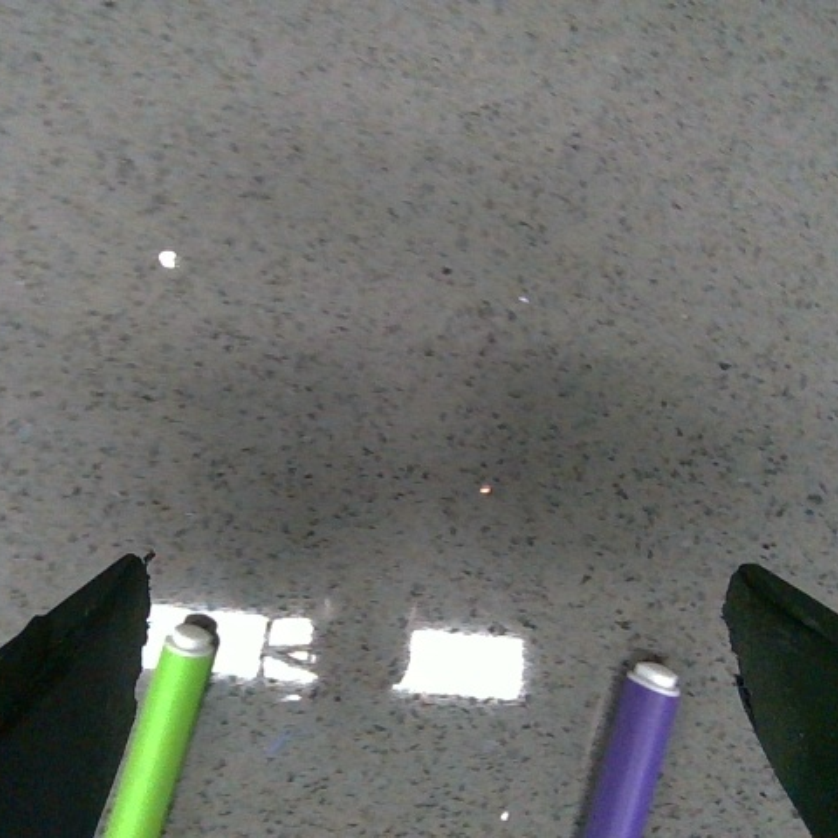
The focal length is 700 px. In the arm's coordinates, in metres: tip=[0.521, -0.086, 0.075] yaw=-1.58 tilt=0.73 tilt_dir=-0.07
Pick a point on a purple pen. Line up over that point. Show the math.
Purple pen: pixel (650, 697)
Where the gripper would land: (370, 574)
Offset right in the image ≈ 0.079 m
Offset up in the image ≈ -0.033 m
Image right, in the arm's axes = (cos(yaw), sin(yaw)) = (cos(-1.58), sin(-1.58)) = (-0.009, -1.000)
Image up, in the arm's axes = (-sin(yaw), cos(yaw)) = (1.000, -0.009)
Move = offset right * image right + offset up * image up = 0.079 * (-0.009, -1.000) + (-0.033) * (1.000, -0.009) = (-0.034, -0.079) m
Goal = tip + move = (0.521, -0.086) + (-0.034, -0.079) = (0.487, -0.165) m
Distance to move = sqrt((-0.034)^2 + (-0.079)^2) = 0.086 m
Lined up to begin with (within 0.02 m)? 0.086 >= 0.02, so no
